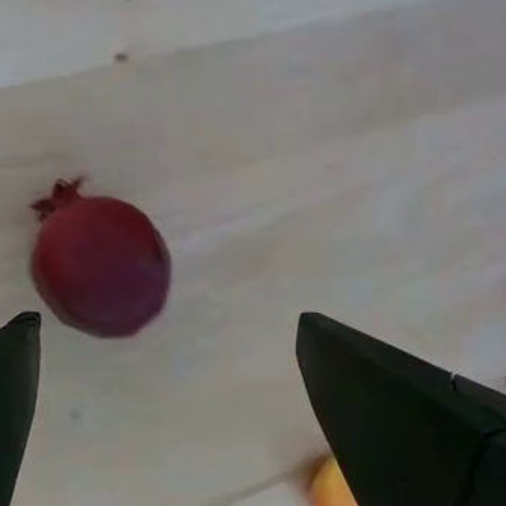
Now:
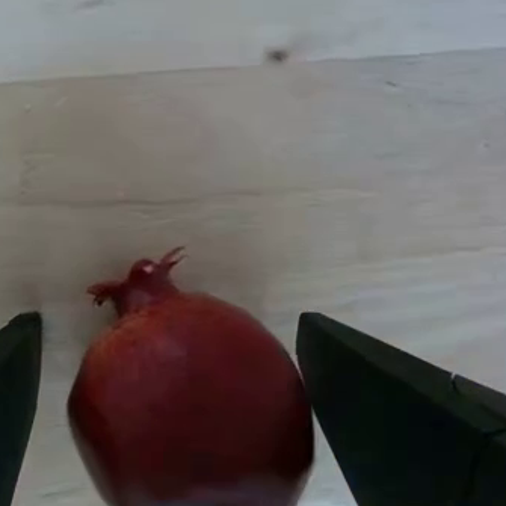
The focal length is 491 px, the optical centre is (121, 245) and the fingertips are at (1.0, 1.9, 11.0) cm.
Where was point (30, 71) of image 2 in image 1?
out of view
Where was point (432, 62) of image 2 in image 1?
[217, 48]
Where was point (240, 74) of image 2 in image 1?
[102, 71]
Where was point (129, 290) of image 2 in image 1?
[54, 201]
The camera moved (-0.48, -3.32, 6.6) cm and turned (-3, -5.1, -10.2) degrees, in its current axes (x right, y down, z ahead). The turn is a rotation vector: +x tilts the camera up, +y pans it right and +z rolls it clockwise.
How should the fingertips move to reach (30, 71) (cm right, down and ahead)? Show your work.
Same point in image 1: out of view, so can't triangulate
Estimated depth ≈ 9.7 cm
Right of the camera = (x - centre x) * depth / focal length = (30 - 121) * 9.7 / 491 = -1.8 cm
Down from the camera = (y - centre y) * depth / focal length = (71 - 245) * 9.7 / 491 = -3.4 cm
Offset = (right, down, depth) - fingertips = (-1.8, -3.4, 9.7) - (1.0, 1.9, 11.0) = (-2.8, -5.3, -1.3) cm
Is that point where the fingertips would close? no
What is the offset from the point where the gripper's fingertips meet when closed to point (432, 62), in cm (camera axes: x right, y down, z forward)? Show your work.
Same point in image 1: (217, 48)
Lens distortion: small
Without the rotation = (217, 48) rotated by (3, 5.1, 10.2) degrees = (303, 37)
Shift in x = 303 - 432 = -129 px
Pixels from centre = 303 - 121 = 182 px
Depth = (focal length * move right - pixels from centre * move ahead) / shift = (491 * (-0.48) - 182 * 6.6) / (-129) = (-235.68 - 1201.2) / (-129) = -1436.88 / (-129) = 11.1 cm
Right of the camera = (x - centre x) * depth / focal length = (432 - 121) * 11.1 / 491 = 7.0 cm
Down from the camera = (y - centre y) * depth / focal length = (62 - 245) * 11.1 / 491 = -4.1 cm
Offset = (right, down, depth) - fingertips = (7.0, -4.1, 11.1) - (1.0, 1.9, 11.0) = (6.0, -6.0, 0.1) cm
Is that point where the fingertips would close? no
